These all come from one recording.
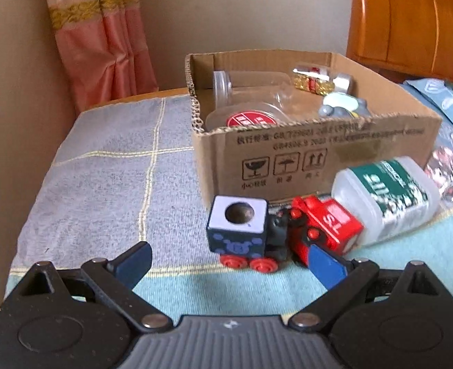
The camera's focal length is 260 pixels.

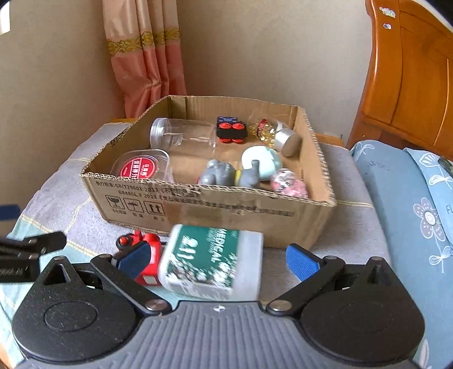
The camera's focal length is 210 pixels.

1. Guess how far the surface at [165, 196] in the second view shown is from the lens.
Depth: 18.5 centimetres.
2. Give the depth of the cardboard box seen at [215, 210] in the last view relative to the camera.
The depth is 18.5 centimetres.
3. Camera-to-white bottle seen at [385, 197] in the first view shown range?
Maybe 16.7 centimetres.
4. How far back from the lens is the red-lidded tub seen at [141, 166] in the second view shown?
Estimated at 23.2 centimetres.
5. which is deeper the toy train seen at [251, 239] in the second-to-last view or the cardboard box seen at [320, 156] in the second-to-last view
Looks like the cardboard box.
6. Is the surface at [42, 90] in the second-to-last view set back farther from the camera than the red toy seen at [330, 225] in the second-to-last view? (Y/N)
Y
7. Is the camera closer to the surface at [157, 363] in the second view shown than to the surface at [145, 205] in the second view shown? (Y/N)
Y
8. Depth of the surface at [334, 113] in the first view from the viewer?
Estimated at 23.4 centimetres.
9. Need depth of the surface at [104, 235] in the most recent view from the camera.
It's about 23.0 centimetres away.
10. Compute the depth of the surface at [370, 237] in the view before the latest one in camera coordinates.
Somewhere near 16.8 centimetres.
